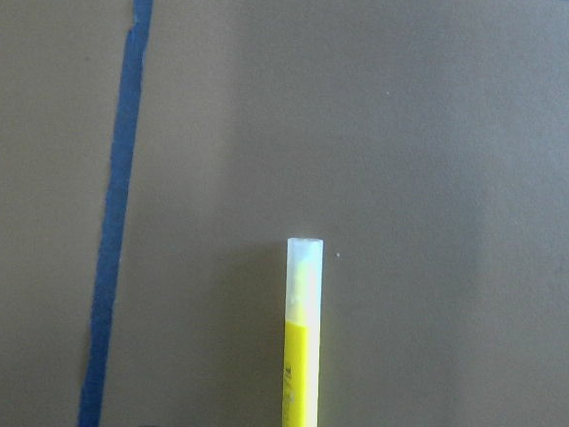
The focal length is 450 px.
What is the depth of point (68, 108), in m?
0.204
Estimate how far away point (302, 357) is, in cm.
19.7
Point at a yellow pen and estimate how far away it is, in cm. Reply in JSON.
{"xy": [301, 338], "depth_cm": 19.7}
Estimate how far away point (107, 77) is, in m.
0.204
